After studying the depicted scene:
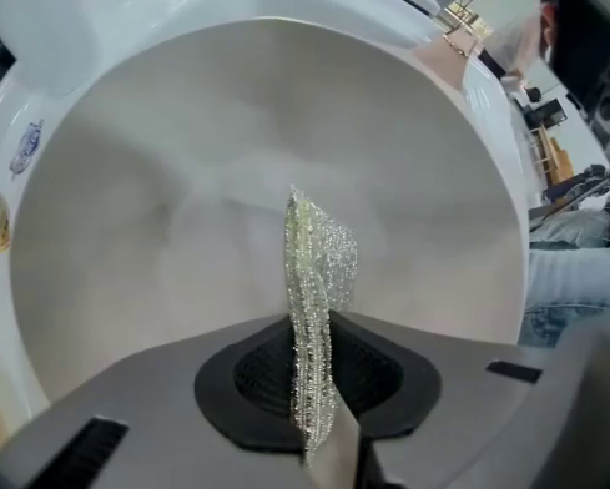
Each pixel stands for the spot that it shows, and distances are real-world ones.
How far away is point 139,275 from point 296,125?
18.1 centimetres

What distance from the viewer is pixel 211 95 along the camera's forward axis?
108 millimetres

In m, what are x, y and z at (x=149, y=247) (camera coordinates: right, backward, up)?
(-0.128, -0.130, -0.005)

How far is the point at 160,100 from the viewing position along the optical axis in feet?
0.296

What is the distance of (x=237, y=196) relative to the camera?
0.147 m

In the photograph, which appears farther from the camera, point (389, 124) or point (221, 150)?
point (221, 150)

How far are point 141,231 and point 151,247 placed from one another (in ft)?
0.051

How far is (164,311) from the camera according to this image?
0.130 metres

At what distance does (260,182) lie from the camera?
5.94 inches

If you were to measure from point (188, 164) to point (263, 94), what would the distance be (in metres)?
0.082

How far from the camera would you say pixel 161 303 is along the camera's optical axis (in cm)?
13.0

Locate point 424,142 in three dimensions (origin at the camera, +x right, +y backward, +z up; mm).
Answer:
(89, -113, 74)

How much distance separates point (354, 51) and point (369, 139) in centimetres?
6.7

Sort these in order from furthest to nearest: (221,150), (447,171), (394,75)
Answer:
1. (221,150)
2. (447,171)
3. (394,75)

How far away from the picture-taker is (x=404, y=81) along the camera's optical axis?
0.092 meters

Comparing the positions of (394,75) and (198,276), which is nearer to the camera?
(394,75)

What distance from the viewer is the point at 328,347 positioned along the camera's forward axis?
0.310ft

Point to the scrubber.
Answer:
(318,272)
